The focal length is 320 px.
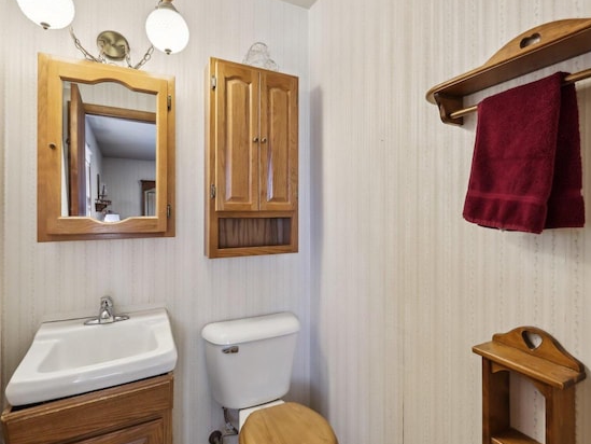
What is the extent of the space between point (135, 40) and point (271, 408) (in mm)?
1809

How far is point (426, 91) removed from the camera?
3.70ft

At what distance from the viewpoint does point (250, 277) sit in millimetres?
1765

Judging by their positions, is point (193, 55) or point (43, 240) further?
point (193, 55)

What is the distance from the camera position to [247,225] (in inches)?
68.2

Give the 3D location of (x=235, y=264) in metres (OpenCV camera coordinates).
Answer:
(-0.32, 0.23, 1.73)

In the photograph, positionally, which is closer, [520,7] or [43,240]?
[520,7]

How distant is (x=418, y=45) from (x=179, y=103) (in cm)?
111

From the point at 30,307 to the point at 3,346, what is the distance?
0.17 m

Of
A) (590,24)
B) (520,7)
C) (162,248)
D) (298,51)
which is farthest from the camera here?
(298,51)

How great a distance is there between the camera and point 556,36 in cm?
70

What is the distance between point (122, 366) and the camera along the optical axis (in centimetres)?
109

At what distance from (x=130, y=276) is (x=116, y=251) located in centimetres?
13

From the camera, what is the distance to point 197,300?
164 cm

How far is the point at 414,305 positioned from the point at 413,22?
3.47ft

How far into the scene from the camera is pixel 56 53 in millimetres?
1388

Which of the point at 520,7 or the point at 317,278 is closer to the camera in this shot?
the point at 520,7

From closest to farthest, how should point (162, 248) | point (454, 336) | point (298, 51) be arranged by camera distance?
point (454, 336) < point (162, 248) < point (298, 51)

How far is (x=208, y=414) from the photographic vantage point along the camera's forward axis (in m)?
1.65

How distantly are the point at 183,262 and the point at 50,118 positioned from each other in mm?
796

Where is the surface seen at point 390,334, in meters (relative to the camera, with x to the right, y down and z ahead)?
(0.39, 0.47, 1.30)

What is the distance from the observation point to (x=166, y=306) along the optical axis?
5.19 feet

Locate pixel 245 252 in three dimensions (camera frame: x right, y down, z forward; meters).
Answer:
(-0.24, 0.15, 1.58)
